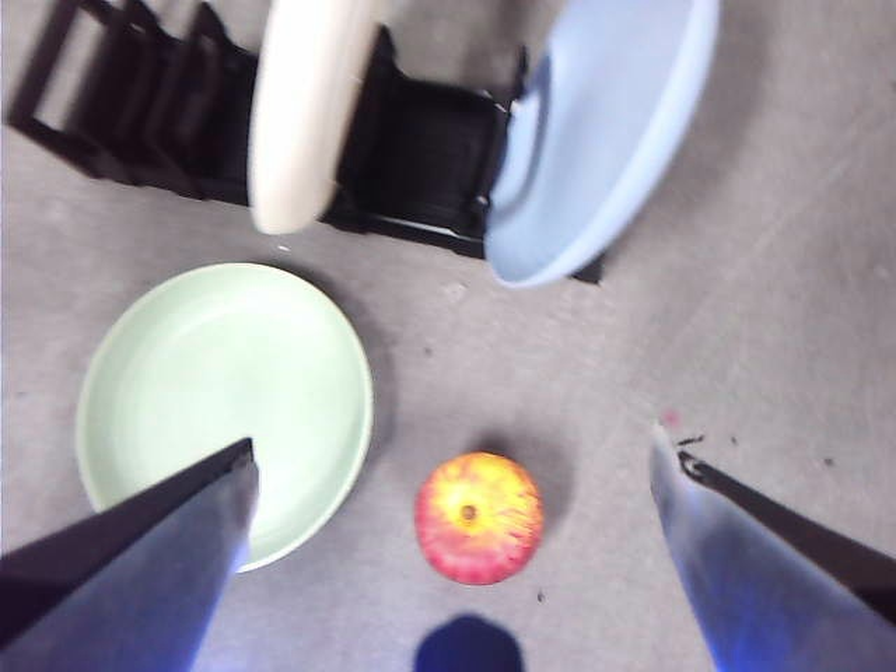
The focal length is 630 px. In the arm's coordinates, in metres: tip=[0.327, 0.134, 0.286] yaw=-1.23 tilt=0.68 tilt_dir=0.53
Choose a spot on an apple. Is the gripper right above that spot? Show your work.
Apple: at (479, 515)
Spot straight below the gripper: (510, 497)
Gap right in the image ≈ -0.016 m
Gap up in the image ≈ -0.010 m
Image right, in the arm's axes = (cos(yaw), sin(yaw)) = (cos(-1.23), sin(-1.23)) = (0.334, -0.942)
Image up, in the arm's axes = (-sin(yaw), cos(yaw)) = (0.942, 0.334)
Move = gap right * image right + gap up * image up = -0.016 * (0.334, -0.942) + (-0.010) * (0.942, 0.334) = (-0.015, 0.012) m
New position = tip + move = (0.327, 0.134) + (-0.015, 0.012) = (0.312, 0.146) m
Distance to move = sqrt((-0.015)^2 + 0.012^2) = 0.019 m
Lined up (within 0.02 m)? 0.019 < 0.02, so yes
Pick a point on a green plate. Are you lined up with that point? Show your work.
Green plate: at (223, 392)
Spot straight below the gripper: (510, 497)
Gap right in the image ≈ -0.199 m
Gap up in the image ≈ 0.070 m
Image right, in the arm's axes = (cos(yaw), sin(yaw)) = (cos(-1.23), sin(-1.23)) = (0.334, -0.942)
Image up, in the arm's axes = (-sin(yaw), cos(yaw)) = (0.942, 0.334)
Move = gap right * image right + gap up * image up = -0.199 * (0.334, -0.942) + 0.070 * (0.942, 0.334) = (-0.001, 0.211) m
New position = tip + move = (0.327, 0.134) + (-0.001, 0.211) = (0.326, 0.345) m
Distance to move = sqrt((-0.001)^2 + 0.211^2) = 0.211 m
Lined up (within 0.02 m)? 0.211 >= 0.02, so no
